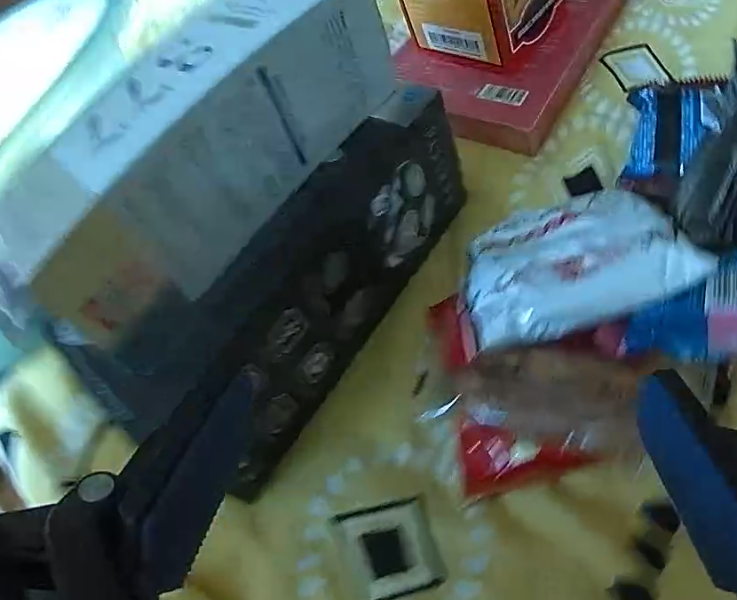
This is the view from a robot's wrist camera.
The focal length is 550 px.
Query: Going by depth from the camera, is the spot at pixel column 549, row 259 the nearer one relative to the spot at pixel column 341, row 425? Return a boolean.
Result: true
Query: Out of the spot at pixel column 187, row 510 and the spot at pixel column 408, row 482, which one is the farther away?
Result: spot at pixel column 408, row 482
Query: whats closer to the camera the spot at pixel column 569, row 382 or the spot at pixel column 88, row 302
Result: spot at pixel column 88, row 302
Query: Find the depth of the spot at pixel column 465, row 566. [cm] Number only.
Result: 18.0
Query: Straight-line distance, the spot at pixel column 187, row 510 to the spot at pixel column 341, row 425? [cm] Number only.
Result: 15.1
